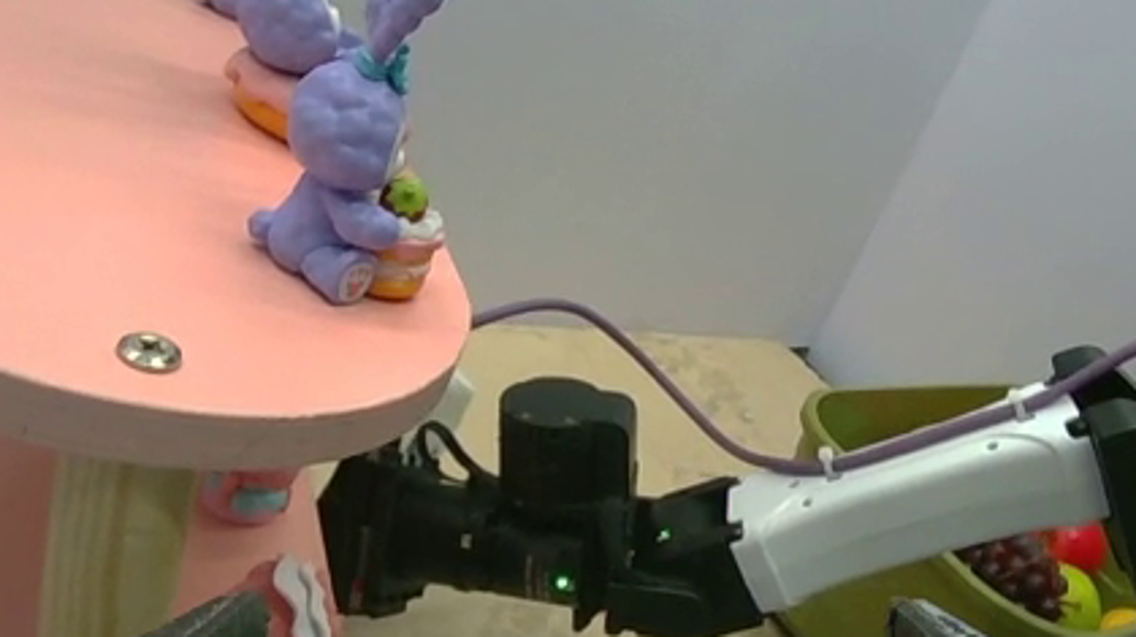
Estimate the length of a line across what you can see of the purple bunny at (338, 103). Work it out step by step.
Physical size ≈ 2.8 cm
Endpoints: (296, 89), (406, 127)
Size in pixels = √((406 − 296)² + (127 − 89)²) = 116 px
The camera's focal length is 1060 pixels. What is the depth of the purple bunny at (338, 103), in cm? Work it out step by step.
Distance from the camera = focal length × physical size / size in pixels = 1060 × 2.8 / 116 = 25.6 cm
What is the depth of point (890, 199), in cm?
125.9
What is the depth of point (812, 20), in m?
1.047
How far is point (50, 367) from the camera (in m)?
0.207
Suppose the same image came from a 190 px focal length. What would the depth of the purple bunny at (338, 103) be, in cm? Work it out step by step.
Distance from the camera = focal length × physical size / size in pixels = 190 × 2.8 / 116 = 4.6 cm
